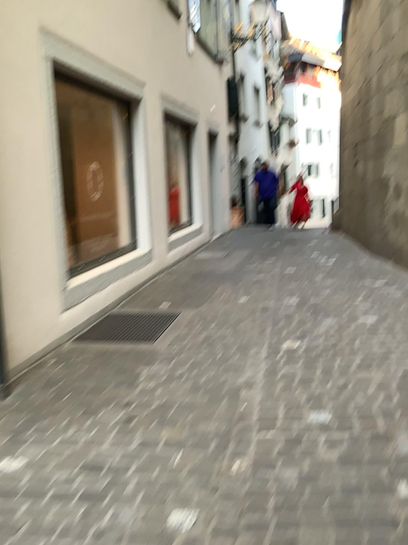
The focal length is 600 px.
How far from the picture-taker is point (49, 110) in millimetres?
4305

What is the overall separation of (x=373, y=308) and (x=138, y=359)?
205 centimetres

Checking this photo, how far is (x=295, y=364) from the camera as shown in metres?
3.66

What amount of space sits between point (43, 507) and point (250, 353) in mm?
1977

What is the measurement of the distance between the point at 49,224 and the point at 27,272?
453 mm

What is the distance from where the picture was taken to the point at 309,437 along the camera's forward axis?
2695 mm

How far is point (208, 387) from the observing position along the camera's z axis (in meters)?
3.36

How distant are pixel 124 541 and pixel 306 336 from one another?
2470 mm

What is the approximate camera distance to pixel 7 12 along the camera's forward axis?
3.60 meters

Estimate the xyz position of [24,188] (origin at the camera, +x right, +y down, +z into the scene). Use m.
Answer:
(-1.18, -0.55, 3.88)

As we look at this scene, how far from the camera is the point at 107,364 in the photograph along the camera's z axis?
3.82m

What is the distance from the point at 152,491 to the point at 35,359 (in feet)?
6.07

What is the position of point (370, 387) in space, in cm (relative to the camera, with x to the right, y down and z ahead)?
(89, 61, 321)

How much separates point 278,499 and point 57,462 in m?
0.95

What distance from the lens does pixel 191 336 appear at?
14.5 feet

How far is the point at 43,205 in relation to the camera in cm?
411

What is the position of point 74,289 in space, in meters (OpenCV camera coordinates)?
(-1.05, 0.14, 4.85)

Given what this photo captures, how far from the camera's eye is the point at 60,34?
4514 millimetres
